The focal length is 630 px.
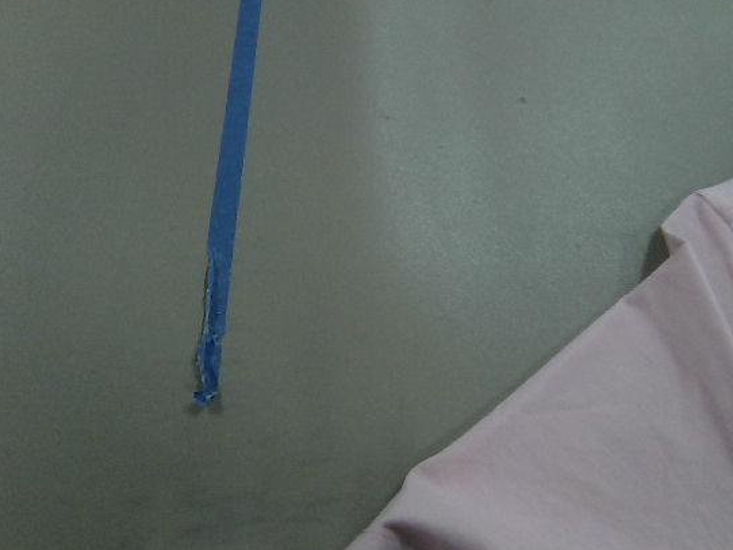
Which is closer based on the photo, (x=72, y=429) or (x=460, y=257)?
(x=72, y=429)

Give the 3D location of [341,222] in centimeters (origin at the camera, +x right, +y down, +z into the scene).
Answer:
(-1.0, -2.0, 24.3)

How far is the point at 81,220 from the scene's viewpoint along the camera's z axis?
0.233m

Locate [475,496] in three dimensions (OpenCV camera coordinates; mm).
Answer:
(35, 71, 203)

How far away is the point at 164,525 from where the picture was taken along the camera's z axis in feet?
0.628

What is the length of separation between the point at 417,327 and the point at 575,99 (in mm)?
131

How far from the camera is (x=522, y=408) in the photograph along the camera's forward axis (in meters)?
0.218

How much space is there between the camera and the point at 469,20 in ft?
0.961

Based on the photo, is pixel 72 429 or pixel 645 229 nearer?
pixel 72 429

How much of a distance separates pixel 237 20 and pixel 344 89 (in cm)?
6.0

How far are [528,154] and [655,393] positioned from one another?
106 mm

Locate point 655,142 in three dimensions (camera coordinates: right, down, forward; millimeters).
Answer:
(123, -56, 273)

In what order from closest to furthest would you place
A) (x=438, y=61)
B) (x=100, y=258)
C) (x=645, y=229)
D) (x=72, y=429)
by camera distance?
1. (x=72, y=429)
2. (x=100, y=258)
3. (x=645, y=229)
4. (x=438, y=61)

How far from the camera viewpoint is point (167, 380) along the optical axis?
0.691ft

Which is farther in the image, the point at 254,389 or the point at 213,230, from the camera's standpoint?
the point at 213,230

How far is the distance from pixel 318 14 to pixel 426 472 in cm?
20.4

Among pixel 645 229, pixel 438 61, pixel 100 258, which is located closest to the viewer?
pixel 100 258

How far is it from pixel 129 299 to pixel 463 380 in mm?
122

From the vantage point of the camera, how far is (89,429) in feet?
0.661

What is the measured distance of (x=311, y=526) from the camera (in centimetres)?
19.5

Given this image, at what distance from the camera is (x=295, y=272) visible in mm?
232

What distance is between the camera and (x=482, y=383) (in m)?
0.221

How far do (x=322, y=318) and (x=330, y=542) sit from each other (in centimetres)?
7.5
